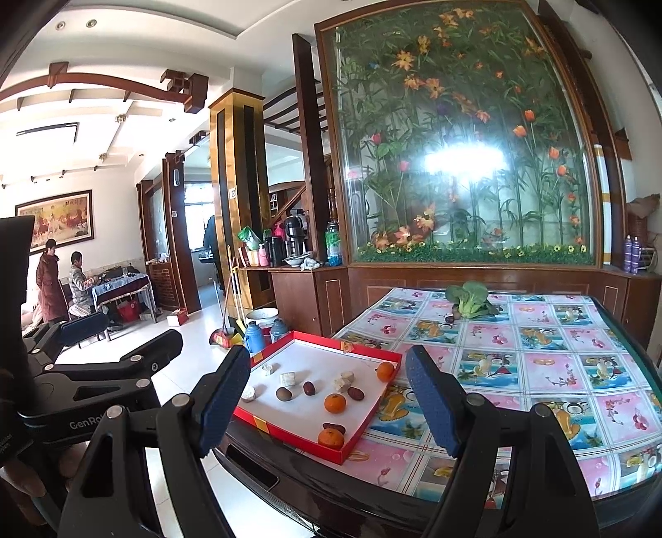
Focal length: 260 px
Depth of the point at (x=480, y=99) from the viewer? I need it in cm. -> 109.2 centimeters
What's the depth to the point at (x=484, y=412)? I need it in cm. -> 6.8 centimeters
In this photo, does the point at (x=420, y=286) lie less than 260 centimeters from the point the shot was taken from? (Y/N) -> Y
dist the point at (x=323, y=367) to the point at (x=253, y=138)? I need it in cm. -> 244.6 centimeters
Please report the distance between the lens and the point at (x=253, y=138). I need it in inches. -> 85.9 inches
